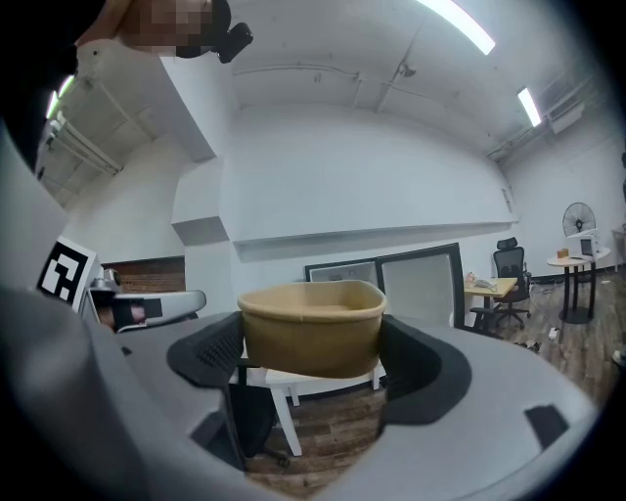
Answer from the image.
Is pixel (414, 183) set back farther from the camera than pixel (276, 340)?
Yes
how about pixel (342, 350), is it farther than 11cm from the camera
No
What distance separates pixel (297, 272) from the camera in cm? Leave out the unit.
120.6
